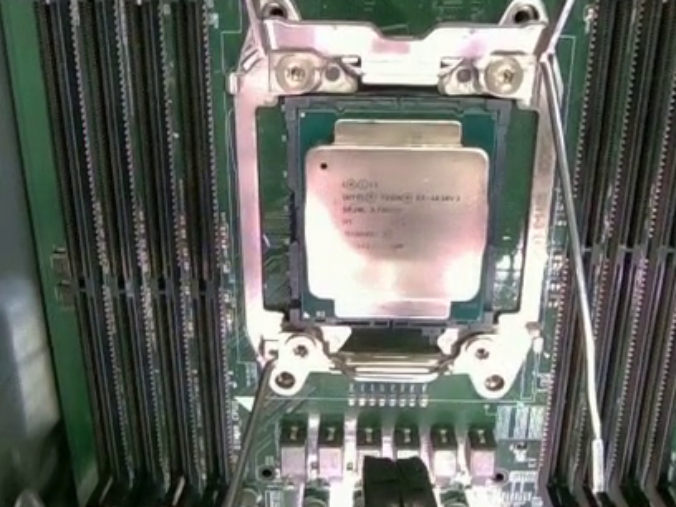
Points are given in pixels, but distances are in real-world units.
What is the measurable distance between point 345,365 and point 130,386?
0.059m

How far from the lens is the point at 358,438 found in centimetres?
18.2

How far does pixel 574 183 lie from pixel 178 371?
11.2cm

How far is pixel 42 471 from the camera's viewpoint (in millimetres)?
187

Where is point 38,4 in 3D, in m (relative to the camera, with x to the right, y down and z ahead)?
(-0.065, -0.055, 0.141)

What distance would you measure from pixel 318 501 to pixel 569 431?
7.2 centimetres

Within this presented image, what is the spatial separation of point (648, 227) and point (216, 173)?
0.105 meters

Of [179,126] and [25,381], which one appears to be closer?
[179,126]

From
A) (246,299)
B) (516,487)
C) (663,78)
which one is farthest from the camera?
(516,487)

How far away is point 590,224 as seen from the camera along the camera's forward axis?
15.7cm

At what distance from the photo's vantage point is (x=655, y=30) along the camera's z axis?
0.451ft

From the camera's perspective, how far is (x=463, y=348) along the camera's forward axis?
0.552 ft

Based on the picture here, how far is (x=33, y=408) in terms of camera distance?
18.3 cm

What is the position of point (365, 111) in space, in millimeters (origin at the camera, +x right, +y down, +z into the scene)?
(6, -32, 146)

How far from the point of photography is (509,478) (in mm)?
189

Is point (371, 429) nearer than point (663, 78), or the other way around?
point (663, 78)

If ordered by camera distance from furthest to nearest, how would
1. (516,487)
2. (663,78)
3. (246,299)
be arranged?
(516,487) → (246,299) → (663,78)

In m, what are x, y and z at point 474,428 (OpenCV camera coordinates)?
(0.038, 0.048, 0.183)

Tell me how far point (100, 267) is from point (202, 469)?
6.4 centimetres

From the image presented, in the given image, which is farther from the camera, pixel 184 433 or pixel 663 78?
pixel 184 433

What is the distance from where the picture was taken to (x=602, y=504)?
0.179m

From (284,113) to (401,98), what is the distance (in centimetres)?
2.7

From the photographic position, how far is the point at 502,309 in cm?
16.8
